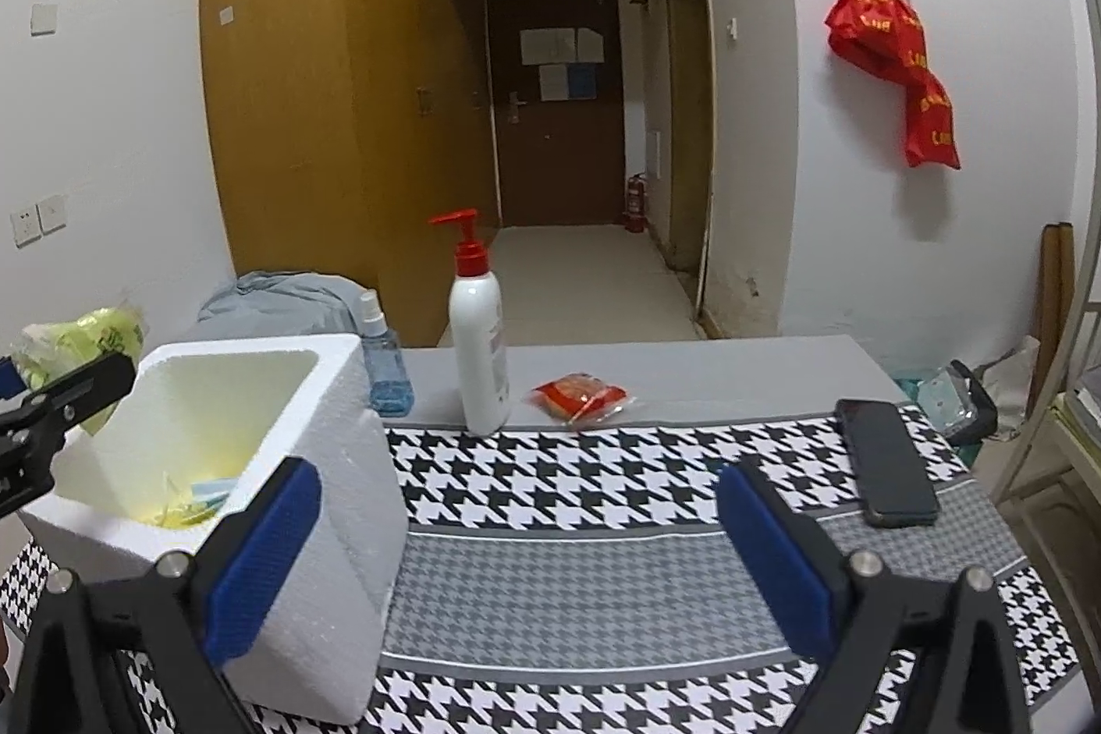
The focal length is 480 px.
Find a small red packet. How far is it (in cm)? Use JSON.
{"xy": [579, 400], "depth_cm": 43.5}
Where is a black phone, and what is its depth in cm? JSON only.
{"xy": [896, 488], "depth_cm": 28.5}
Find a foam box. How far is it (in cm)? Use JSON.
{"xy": [206, 411], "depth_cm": 27.8}
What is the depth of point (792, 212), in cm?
116.7
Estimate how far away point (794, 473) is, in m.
0.342
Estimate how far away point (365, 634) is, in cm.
21.9
